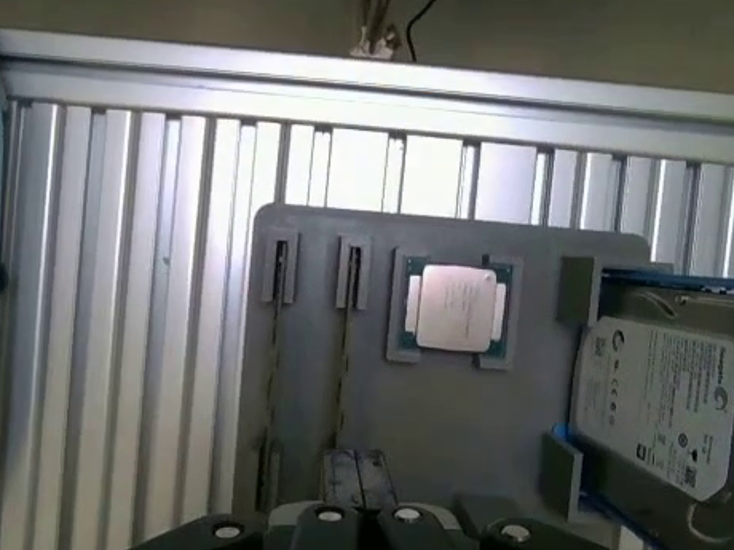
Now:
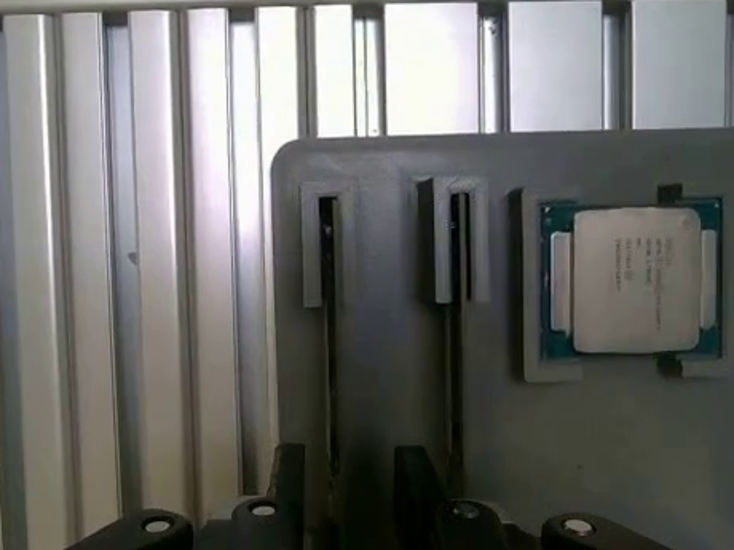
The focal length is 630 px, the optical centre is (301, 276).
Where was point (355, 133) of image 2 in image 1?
[307, 201]
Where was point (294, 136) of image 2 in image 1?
[270, 200]
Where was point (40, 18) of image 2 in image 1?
[128, 113]
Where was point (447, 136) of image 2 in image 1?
[359, 211]
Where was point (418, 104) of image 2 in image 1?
[347, 190]
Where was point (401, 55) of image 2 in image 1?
[340, 159]
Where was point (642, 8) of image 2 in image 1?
[487, 147]
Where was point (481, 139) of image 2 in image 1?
[378, 215]
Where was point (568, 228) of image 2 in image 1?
[420, 274]
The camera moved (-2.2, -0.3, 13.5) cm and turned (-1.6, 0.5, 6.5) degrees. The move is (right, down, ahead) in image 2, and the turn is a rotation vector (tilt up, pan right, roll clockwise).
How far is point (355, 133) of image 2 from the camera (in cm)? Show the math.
Match in image 1: (307, 201)
Lens distortion: small
Without the rotation = (307, 201) rotated by (1.6, -0.5, -6.5) degrees = (292, 183)
Parallax in x = 292 - 355 = -63 px
Pixels from centre = 292 - 301 = -9 px
Depth = (focal length · move right - pixels from centre · move ahead) / parallax = (630 · (-2.2) - (-9) · 13.5) / (-63) = (-1386 - (-121.5)) / (-63) = -1264.5 / (-63) = 20.1 cm
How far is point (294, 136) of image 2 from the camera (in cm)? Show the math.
Match in image 1: (270, 200)
Lens distortion: small
Without the rotation = (270, 200) rotated by (1.6, -0.5, -6.5) degrees = (255, 186)
Parallax in y = 186 - 136 = 50 px
Pixels from centre = 186 - 276 = -90 px
Depth = (focal length · move down - pixels from centre · move ahead) / parallax = (630 · (-0.3) - (-90) · 13.5) / 50 = (-189 - (-1215)) / 50 = 1026 / 50 = 20.5 cm
